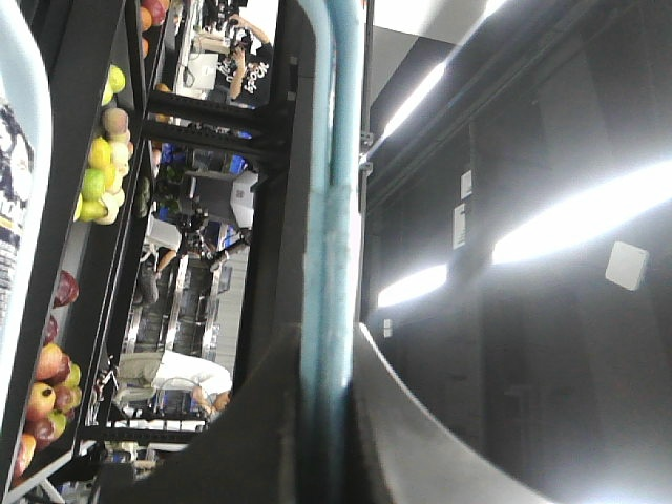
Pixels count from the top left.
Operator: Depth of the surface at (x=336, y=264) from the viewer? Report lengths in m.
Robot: Its depth is about 0.10 m.
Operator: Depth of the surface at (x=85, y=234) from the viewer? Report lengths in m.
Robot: Its depth is about 1.51 m.
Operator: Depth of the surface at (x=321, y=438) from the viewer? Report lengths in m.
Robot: Its depth is about 0.09 m.
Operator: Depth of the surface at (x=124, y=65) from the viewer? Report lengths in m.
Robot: Its depth is about 1.48 m.
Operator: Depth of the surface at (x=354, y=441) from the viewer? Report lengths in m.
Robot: Its depth is about 0.09 m.
